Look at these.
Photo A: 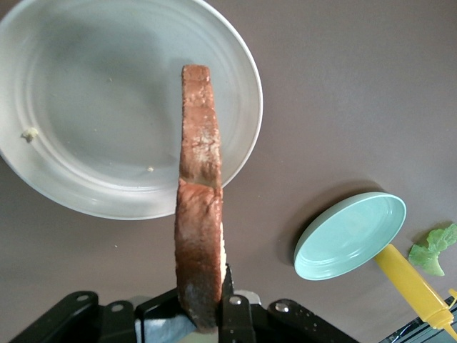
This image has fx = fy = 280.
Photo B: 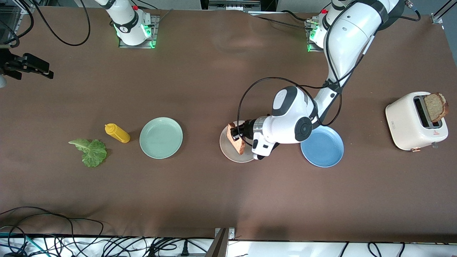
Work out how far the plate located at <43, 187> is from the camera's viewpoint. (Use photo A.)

21.8 cm.

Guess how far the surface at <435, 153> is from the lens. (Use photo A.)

40.8 cm.

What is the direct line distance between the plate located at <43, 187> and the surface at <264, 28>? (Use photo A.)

21.8 cm.

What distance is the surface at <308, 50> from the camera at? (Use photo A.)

24.6 cm.

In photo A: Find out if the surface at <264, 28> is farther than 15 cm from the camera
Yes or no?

Yes.

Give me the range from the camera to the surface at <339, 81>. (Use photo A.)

27.6 cm.

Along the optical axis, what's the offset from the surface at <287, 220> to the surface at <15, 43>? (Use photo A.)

-23.0 cm.

